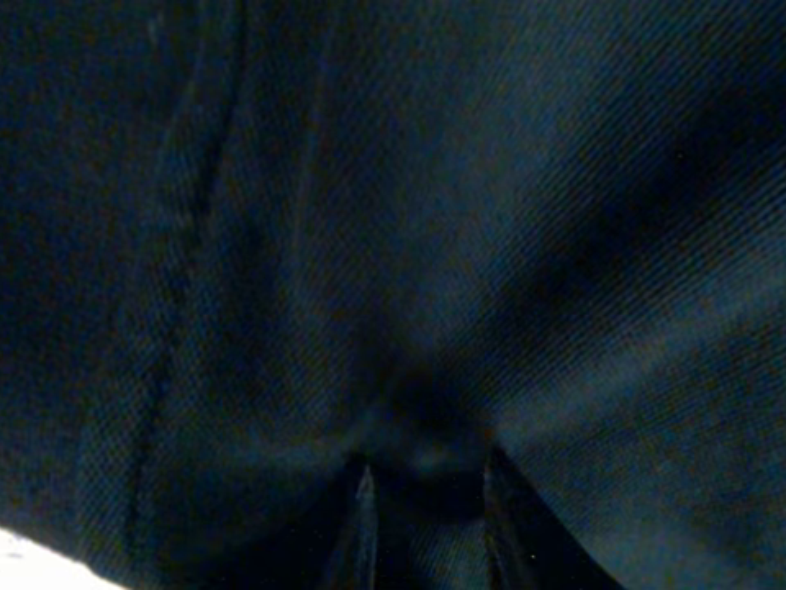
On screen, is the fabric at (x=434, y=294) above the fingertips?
Yes.

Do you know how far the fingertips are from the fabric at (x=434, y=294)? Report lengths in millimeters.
The fingertips are 36 mm from the fabric at (x=434, y=294).

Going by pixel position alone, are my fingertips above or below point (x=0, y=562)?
In the image, the fingertips are above point (x=0, y=562).

